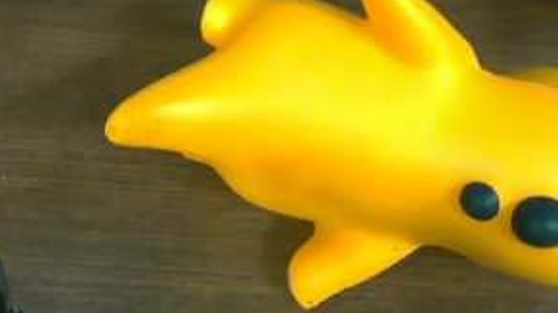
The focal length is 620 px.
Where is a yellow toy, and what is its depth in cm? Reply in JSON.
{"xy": [354, 123], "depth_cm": 15.7}
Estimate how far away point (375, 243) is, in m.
0.175
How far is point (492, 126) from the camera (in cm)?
15.4
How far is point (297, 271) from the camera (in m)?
0.180
